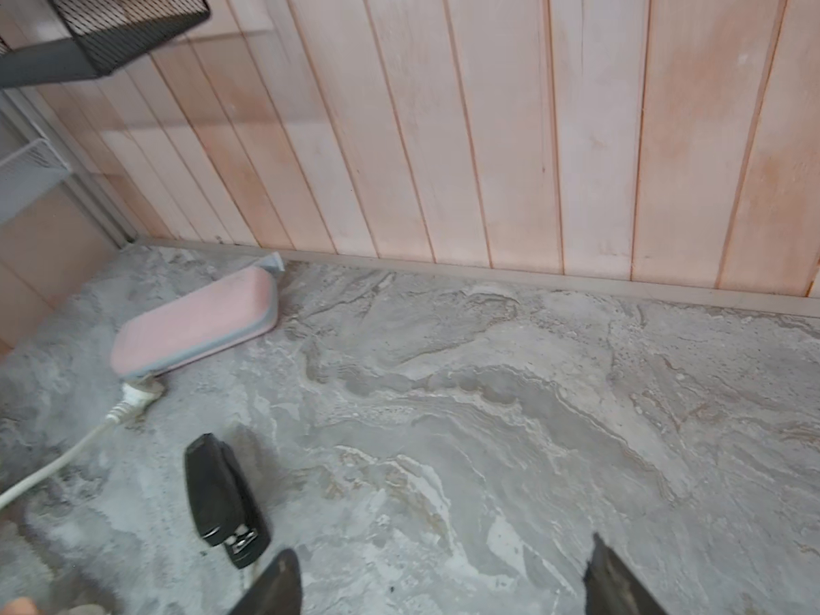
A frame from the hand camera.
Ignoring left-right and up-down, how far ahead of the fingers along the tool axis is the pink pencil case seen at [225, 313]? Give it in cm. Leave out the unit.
35.7
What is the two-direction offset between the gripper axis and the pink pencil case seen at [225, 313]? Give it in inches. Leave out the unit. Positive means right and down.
(-9.1, 4.7)
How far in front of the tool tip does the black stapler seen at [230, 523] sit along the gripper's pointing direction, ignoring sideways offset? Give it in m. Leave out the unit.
0.157
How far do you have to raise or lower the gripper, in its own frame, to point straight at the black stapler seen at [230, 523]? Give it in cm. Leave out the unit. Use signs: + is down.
17.1
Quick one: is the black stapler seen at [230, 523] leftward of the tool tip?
yes
